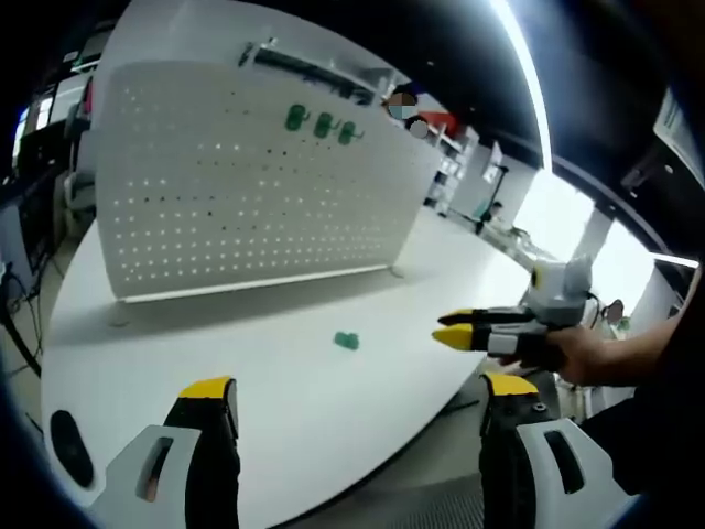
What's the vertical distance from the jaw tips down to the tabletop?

0.197 metres

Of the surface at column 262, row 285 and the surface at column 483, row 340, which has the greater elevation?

the surface at column 483, row 340

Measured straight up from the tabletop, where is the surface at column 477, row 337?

0.175 metres

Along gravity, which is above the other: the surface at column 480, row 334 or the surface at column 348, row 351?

the surface at column 480, row 334

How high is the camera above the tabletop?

0.298 metres

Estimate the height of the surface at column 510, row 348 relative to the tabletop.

0.190 metres

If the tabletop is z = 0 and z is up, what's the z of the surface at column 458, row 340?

0.159 metres

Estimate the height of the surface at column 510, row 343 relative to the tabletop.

0.195 metres

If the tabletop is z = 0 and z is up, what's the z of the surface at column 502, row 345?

0.187 metres

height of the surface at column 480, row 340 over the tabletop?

0.174 metres

